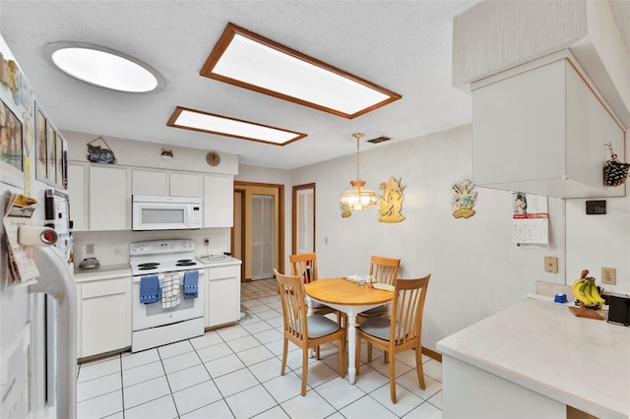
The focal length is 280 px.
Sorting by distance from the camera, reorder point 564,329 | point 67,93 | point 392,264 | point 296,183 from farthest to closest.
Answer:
point 296,183
point 392,264
point 67,93
point 564,329

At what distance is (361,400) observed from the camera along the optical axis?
2.25 meters

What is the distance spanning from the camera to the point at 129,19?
126 centimetres

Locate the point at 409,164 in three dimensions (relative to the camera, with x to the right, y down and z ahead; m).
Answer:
(1.09, -0.52, 3.23)

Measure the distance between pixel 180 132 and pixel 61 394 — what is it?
289cm

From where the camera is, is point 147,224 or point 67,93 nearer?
point 67,93

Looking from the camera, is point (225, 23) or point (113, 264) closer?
point (225, 23)

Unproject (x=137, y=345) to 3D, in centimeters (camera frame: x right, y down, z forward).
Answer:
(-193, 148, 303)

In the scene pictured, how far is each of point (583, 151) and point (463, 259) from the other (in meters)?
1.74

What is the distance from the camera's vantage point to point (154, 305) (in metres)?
3.13

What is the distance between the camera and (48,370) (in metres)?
0.75

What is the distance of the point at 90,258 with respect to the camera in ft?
10.5

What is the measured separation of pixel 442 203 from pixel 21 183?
3.02m

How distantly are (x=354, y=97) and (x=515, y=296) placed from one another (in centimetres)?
211

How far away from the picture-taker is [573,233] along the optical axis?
6.60 ft

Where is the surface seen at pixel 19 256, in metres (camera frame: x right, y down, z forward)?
(-0.53, 0.08, 0.50)

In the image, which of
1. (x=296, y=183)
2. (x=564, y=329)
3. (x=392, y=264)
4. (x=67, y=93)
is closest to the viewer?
(x=564, y=329)

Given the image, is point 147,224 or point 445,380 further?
point 147,224

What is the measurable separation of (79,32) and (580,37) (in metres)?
2.09

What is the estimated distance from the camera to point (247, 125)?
107 inches

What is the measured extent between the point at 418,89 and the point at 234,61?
1.24 meters

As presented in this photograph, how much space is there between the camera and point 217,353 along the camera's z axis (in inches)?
119

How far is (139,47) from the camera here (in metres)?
1.47
